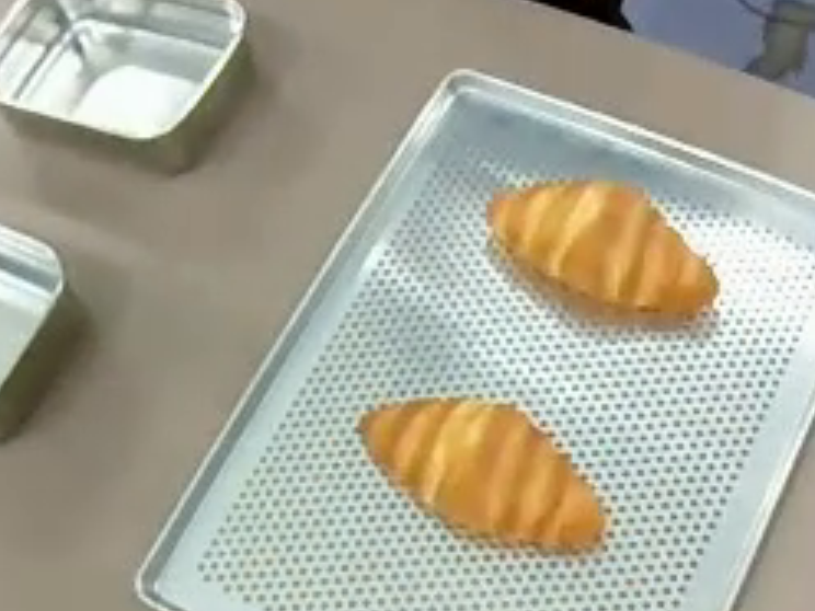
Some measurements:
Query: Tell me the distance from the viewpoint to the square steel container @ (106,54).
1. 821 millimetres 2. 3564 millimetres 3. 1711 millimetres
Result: 1
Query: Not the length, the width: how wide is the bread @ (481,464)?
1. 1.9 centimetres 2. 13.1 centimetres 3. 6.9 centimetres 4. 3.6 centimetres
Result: 3
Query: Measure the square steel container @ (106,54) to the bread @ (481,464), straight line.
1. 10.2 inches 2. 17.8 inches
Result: 2
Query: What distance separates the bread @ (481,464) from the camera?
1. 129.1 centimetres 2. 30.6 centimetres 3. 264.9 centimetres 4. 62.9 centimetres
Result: 4
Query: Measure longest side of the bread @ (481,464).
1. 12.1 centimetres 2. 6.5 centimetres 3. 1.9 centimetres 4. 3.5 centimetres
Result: 1
